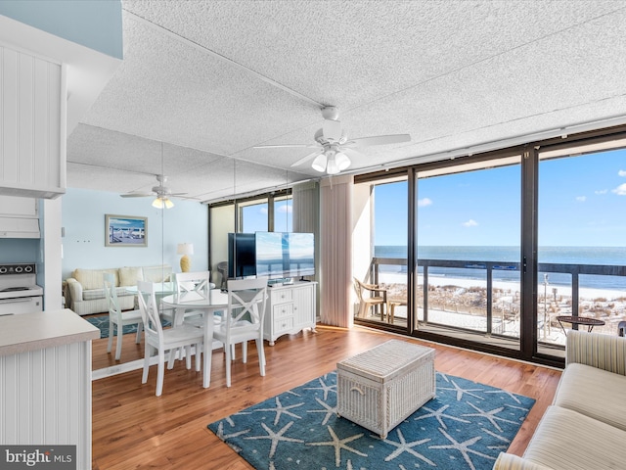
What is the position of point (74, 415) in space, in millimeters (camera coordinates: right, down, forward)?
(-1102, 835, 1523)

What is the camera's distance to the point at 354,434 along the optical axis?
2230 millimetres

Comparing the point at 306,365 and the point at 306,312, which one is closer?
the point at 306,365

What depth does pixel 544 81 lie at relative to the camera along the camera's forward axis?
7.72 feet

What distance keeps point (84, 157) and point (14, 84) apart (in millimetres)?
1831

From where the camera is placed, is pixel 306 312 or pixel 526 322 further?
pixel 306 312

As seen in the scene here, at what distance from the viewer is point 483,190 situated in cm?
417

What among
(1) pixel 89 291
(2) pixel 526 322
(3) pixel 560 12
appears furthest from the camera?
(2) pixel 526 322

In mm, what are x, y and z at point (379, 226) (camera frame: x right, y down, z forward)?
(1058, -133, 5277)

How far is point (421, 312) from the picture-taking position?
4.63 metres

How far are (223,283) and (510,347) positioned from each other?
3.43 m

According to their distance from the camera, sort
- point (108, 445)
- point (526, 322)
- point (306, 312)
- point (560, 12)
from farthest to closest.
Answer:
point (306, 312)
point (526, 322)
point (108, 445)
point (560, 12)

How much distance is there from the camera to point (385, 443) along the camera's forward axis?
6.97ft

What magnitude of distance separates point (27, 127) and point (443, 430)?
2982 millimetres

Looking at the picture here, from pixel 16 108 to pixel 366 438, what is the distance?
266 cm

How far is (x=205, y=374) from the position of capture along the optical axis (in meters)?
2.91

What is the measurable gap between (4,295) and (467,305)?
4.82m

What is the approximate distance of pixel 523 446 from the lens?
2.09 m

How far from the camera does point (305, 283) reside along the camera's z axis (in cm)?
484

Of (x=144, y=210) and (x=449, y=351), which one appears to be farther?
(x=449, y=351)

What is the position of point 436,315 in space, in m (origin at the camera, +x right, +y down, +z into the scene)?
(1.71, 1.12, 4.55)

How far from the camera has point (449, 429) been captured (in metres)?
2.28

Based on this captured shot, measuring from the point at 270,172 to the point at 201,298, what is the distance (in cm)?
219
